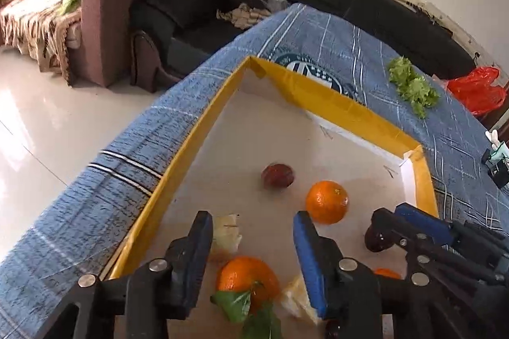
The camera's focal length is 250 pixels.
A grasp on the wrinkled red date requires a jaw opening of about 0.03 m.
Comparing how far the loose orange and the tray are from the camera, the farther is the tray.
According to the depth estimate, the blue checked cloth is 0.14 m from the camera.
